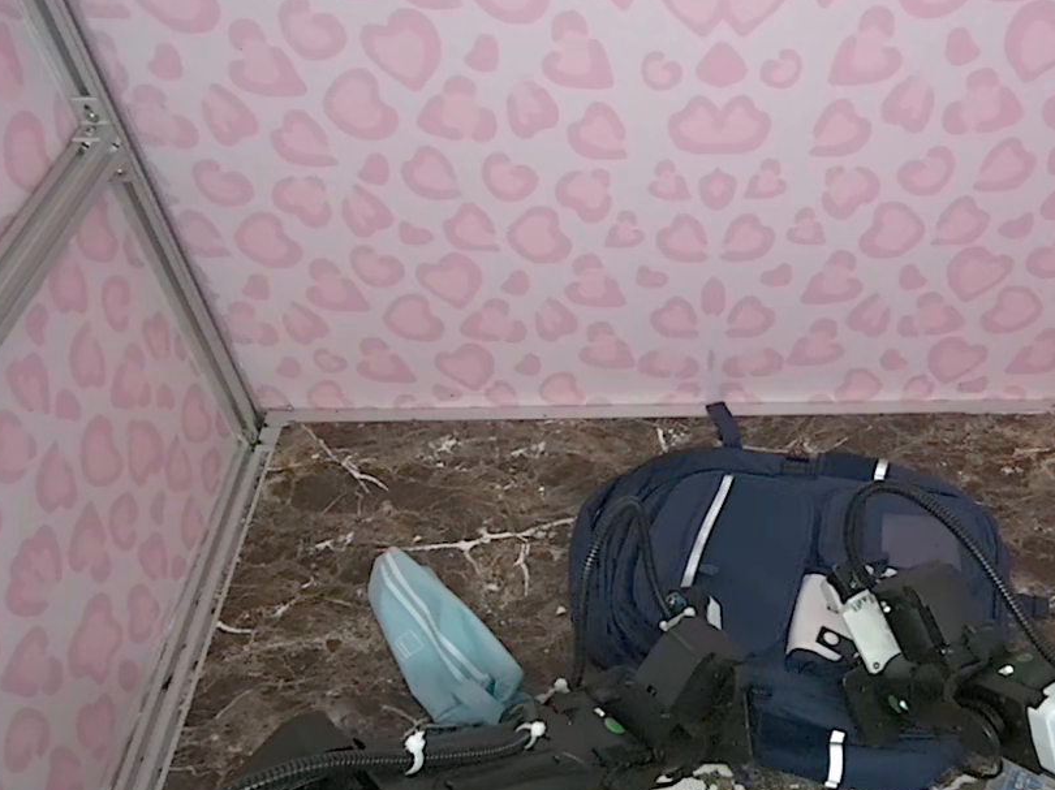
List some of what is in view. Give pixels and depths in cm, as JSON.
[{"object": "aluminium diagonal frame bar", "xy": [89, 151], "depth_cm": 91.3}]
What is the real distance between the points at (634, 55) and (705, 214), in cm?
18.8
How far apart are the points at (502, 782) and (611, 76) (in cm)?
69.5
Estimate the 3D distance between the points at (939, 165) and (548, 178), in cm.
40.9
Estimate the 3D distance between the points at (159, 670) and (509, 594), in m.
0.39
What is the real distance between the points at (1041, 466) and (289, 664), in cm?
88.3
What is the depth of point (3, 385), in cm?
84.2
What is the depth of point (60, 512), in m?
0.92
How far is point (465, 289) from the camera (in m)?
1.13
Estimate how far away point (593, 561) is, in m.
1.01
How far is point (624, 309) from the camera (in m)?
1.15
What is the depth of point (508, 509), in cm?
114.1
